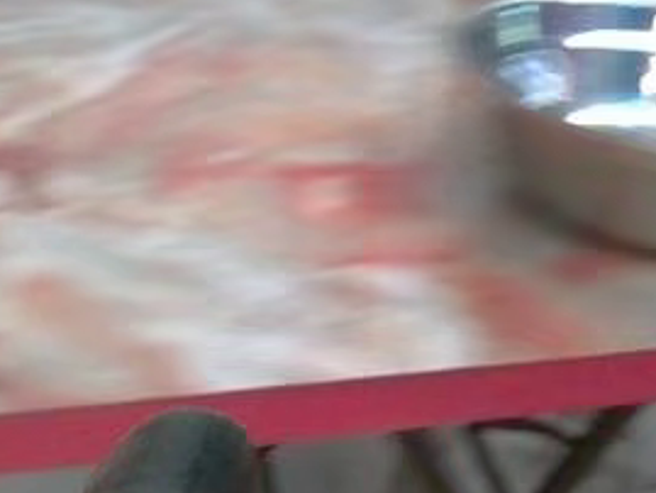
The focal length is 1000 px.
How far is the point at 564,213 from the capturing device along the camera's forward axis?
1.067 feet

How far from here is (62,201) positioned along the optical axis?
1.135ft

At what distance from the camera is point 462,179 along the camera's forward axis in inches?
14.23

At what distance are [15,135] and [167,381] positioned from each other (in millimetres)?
178

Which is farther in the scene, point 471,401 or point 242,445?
point 471,401

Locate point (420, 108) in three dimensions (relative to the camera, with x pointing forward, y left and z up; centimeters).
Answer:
(42.2, -4.0, 5.7)

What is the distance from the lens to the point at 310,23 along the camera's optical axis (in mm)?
532

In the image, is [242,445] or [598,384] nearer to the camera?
[242,445]

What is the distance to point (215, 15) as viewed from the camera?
543 mm

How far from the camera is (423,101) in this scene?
1.413 ft

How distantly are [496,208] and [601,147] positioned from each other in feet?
0.187

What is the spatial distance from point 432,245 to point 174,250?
3.26 inches

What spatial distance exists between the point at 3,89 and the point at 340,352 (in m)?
0.245

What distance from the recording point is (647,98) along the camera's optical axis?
367mm

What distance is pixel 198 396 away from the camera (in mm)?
263

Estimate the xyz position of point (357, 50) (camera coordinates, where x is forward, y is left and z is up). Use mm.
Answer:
(493, -15, 94)

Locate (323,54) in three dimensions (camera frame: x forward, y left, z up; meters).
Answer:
(0.488, 0.002, 0.091)

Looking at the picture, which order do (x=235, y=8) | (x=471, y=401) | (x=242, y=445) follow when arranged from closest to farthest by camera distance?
(x=242, y=445), (x=471, y=401), (x=235, y=8)

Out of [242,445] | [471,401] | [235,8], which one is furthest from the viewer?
[235,8]

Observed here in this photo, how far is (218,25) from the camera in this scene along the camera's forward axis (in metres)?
0.526

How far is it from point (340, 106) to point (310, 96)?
1.8cm

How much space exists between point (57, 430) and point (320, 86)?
9.32 inches
